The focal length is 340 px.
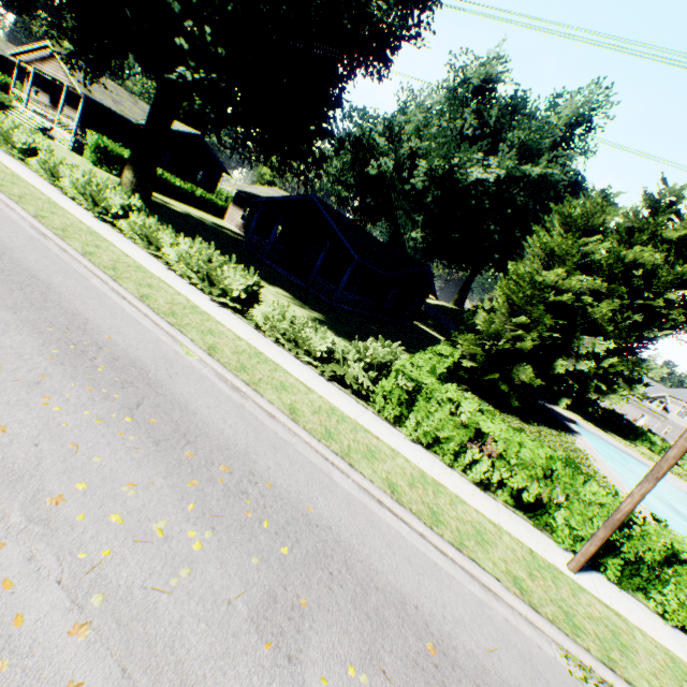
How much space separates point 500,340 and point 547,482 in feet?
36.6

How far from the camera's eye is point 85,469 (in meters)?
4.19

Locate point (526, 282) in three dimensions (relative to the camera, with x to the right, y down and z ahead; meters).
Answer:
(9.37, -3.10, 17.58)

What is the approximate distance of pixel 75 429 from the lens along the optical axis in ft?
15.2

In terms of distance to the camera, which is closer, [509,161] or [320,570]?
[320,570]

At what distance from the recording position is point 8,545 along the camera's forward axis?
3160 millimetres

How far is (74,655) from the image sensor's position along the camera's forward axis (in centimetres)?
275

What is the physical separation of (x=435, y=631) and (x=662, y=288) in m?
41.1

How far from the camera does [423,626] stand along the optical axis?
4555mm

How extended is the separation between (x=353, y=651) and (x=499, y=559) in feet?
13.1

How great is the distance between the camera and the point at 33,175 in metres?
15.1

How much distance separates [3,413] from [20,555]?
2059 millimetres

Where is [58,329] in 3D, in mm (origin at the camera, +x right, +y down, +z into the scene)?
(-5325, -271, 6418)

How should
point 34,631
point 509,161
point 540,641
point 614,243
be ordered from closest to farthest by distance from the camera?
point 34,631 < point 540,641 < point 509,161 < point 614,243

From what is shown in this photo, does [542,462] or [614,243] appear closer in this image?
[542,462]

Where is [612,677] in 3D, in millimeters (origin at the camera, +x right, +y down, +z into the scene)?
(4101, 5099, 5238)

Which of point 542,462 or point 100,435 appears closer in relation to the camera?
point 100,435

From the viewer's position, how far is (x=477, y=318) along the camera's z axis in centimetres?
1952

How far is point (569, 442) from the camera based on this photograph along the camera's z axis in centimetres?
2070

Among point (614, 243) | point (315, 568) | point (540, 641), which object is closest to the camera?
point (315, 568)

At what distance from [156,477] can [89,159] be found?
32225 mm

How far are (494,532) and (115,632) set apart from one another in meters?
6.90

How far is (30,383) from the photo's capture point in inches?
195
